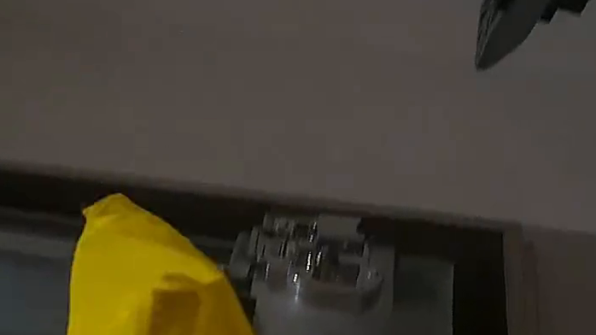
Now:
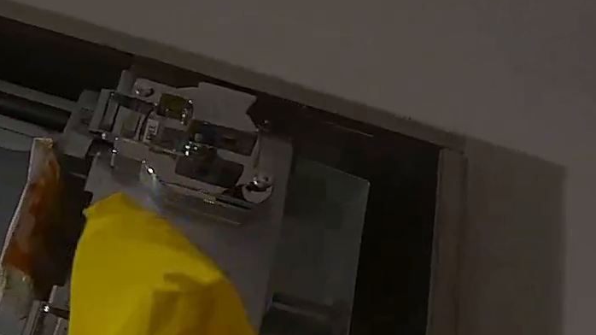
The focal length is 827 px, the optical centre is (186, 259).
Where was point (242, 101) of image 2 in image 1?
[353, 222]
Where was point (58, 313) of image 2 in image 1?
out of view
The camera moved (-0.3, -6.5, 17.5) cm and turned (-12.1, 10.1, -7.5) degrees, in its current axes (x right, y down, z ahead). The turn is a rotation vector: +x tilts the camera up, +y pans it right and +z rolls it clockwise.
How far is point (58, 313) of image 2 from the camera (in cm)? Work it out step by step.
In image 1: out of view, so can't triangulate
Depth ≈ 37.5 cm
